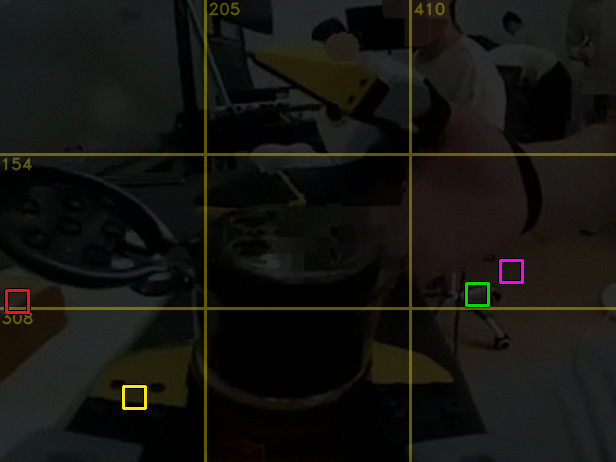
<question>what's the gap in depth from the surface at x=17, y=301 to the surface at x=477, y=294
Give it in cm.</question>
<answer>Something like 145.8 cm.</answer>
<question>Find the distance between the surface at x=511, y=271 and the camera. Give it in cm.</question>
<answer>Roughly 191.1 cm.</answer>
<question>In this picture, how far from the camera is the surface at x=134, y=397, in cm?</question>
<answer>Looks like 7.6 cm.</answer>
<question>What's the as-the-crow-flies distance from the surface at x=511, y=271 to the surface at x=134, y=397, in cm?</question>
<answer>They're about 216.7 cm apart.</answer>
